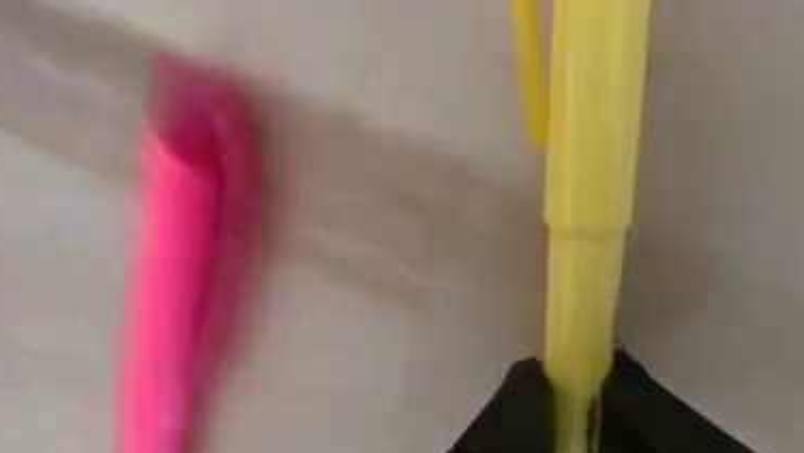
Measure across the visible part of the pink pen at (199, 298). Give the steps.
Actual size: about 1.9 cm
Opposite edges: (127, 291), (243, 303)
Size in pixels = sqrt((243 - 127)^2 + (303 - 291)^2) = 117 px
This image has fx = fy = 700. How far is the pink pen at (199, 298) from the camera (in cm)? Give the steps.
Distance from the camera = focal length * actual size / size in pixels = 700 * 1.9 / 117 = 11.4 cm
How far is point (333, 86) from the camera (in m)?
0.10
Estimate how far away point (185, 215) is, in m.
0.10
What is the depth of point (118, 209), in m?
0.11
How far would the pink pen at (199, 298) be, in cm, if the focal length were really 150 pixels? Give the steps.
Distance from the camera = focal length * actual size / size in pixels = 150 * 1.9 / 117 = 2.4 cm
